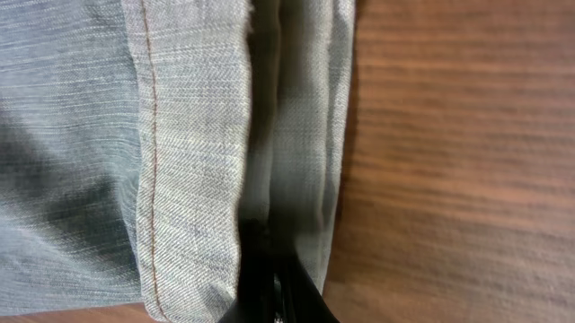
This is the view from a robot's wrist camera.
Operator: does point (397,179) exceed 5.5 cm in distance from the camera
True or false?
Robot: true
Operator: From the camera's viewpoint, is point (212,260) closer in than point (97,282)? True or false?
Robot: true
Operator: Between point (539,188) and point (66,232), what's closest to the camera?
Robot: point (539,188)
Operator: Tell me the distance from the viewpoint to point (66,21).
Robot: 9.0 cm
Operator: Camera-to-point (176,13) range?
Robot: 6.7 cm
